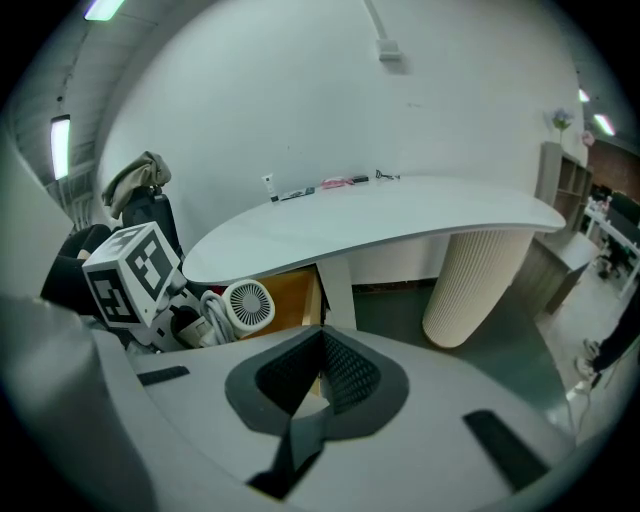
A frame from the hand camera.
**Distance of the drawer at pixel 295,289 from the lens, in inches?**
Roughly 16.7 in.

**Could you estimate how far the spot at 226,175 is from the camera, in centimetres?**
Around 68.8 cm.

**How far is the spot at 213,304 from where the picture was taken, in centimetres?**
Looks like 14.2 cm.

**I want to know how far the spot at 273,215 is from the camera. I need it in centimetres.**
Its depth is about 43.9 cm.

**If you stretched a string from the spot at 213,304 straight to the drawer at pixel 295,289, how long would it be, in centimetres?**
I get 29.0 cm.

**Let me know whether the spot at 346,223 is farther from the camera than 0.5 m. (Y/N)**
N.

